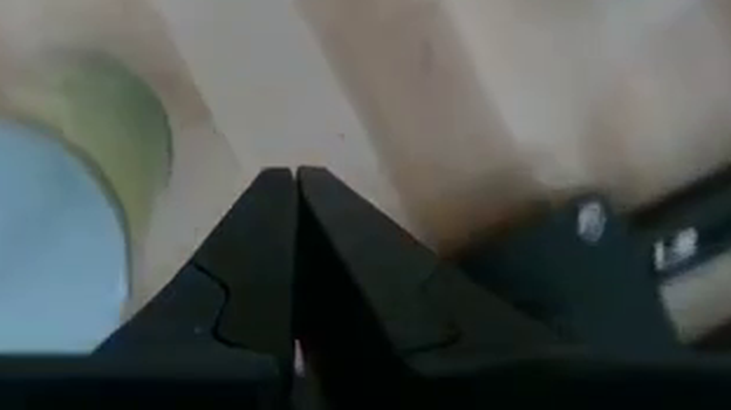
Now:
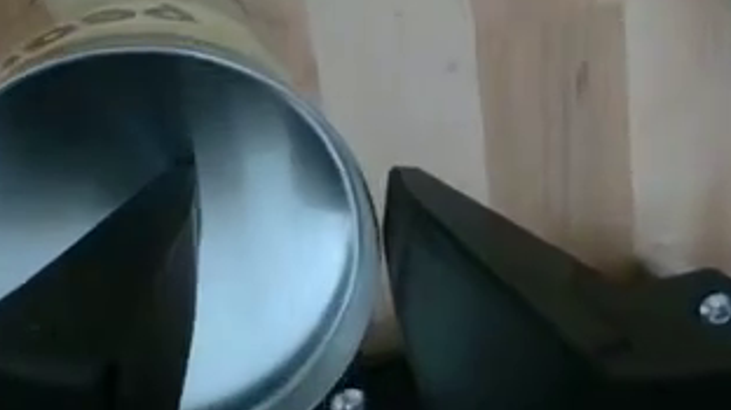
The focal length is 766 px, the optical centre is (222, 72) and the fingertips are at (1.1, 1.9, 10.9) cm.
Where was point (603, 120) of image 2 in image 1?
[459, 89]
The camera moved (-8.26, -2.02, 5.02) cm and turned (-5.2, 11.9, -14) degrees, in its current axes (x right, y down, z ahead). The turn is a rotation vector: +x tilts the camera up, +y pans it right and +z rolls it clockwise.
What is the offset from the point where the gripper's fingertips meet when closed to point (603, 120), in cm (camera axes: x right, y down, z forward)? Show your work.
In image 1: (459, 89)
Lens distortion: small
Without the rotation = (459, 89) rotated by (5.2, -11.9, 14) degrees = (292, 56)
Disparity in x = 292 - 603 = -311 px
Pixels from centre = 292 - 222 = 70 px
Depth = (focal length * move right - pixels from centre * move ahead) / disparity = (766 * (-8.26) - 70 * 5.02) / (-311) = (-6327.16 - 351.4) / (-311) = -6678.56 / (-311) = 21.5 cm
Right of the camera = (x - centre x) * depth / focal length = (603 - 222) * 21.5 / 766 = 10.7 cm
Down from the camera = (y - centre y) * depth / focal length = (120 - 72) * 21.5 / 766 = 1.3 cm
From the fingertips = (right, down, depth) - fingertips = (10.7, 1.3, 21.5) - (1.1, 1.9, 10.9) = (9.6, -0.6, 10.6) cm
Would the fingertips close on that exact spot? no
